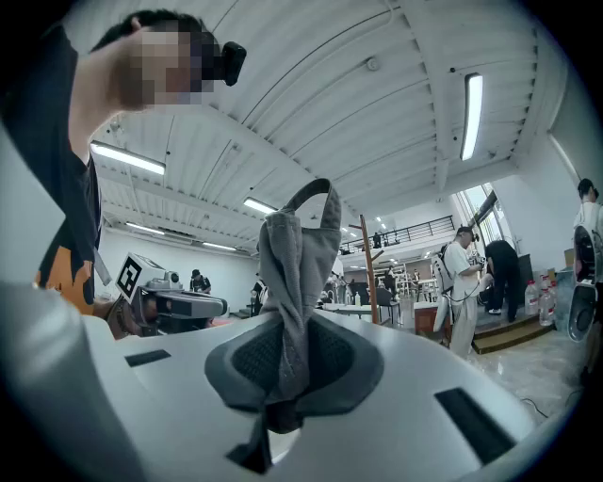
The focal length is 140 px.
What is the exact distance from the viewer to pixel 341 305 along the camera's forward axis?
2.87 metres

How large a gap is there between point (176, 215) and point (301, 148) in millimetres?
3584

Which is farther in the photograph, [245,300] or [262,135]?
[245,300]

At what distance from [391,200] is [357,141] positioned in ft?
5.82

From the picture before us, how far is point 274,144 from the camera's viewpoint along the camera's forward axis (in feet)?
5.11

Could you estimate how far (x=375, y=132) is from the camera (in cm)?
135.1

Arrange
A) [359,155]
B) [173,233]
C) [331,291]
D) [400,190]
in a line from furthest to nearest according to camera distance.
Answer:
[173,233]
[331,291]
[400,190]
[359,155]

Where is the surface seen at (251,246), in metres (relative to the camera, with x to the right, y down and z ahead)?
(-1.802, 0.263, 4.920)

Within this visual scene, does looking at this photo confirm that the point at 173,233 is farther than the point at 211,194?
Yes

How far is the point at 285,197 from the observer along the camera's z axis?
8.756 ft

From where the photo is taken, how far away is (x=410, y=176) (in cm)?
201.4

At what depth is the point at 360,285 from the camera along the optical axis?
115.37 inches

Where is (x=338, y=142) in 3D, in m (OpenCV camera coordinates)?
(0.463, -1.200, 1.544)

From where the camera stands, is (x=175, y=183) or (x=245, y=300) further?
(x=245, y=300)

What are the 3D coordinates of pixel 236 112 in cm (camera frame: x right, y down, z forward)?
(-66.7, -131.0, 110.6)

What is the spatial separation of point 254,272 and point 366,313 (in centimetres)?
438.8

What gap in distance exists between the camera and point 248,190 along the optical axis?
7.851 feet

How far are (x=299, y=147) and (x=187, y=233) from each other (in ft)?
15.12

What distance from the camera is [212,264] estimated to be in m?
4.56

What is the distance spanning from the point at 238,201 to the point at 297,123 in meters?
1.95

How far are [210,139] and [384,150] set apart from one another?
225.2 centimetres

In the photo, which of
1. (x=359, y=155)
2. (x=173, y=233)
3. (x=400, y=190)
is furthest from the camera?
(x=173, y=233)

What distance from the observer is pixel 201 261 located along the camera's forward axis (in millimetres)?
4349
